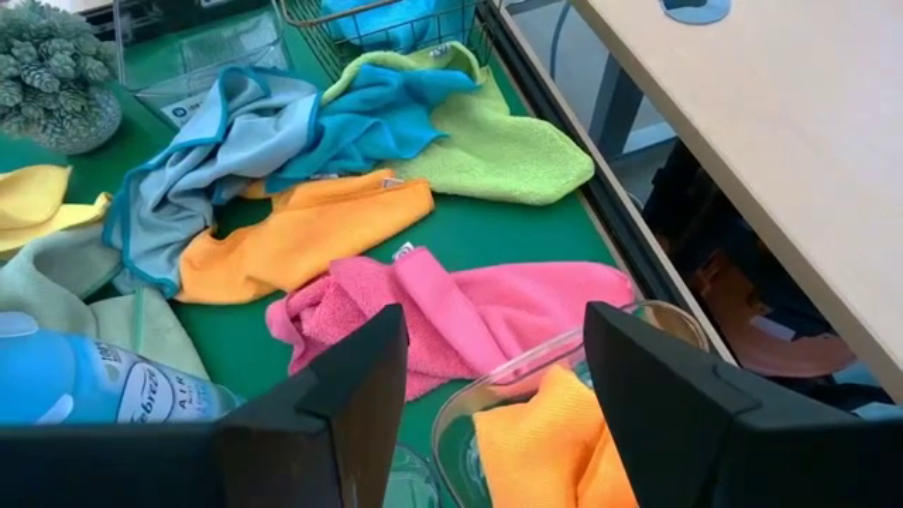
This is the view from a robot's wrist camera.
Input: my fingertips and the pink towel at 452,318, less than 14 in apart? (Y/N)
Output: Y
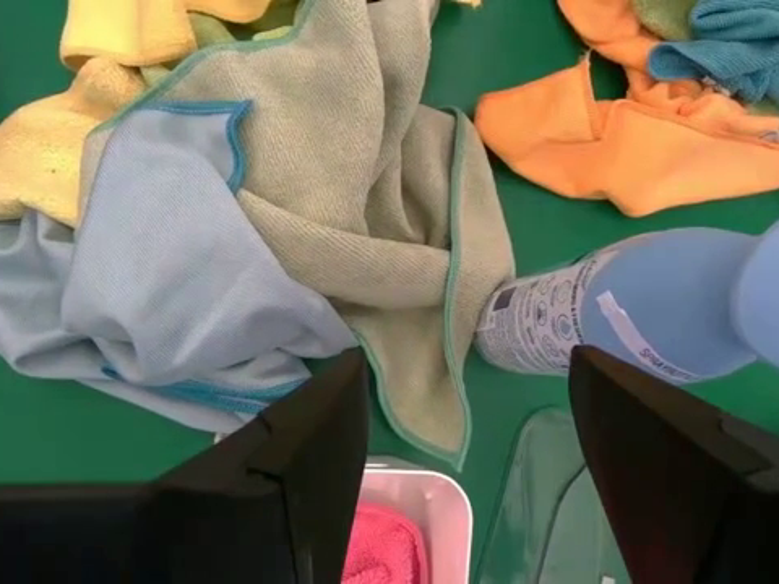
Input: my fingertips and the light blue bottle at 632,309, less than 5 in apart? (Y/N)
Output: Y
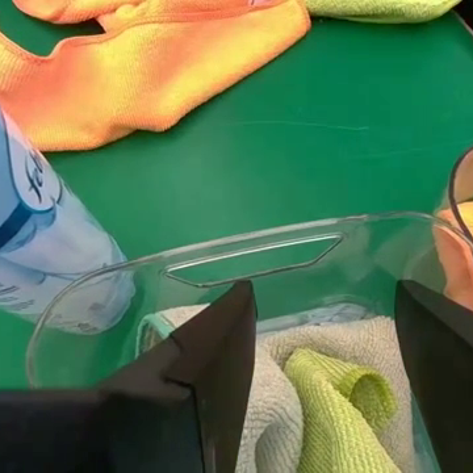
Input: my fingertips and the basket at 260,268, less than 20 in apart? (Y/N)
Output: Y
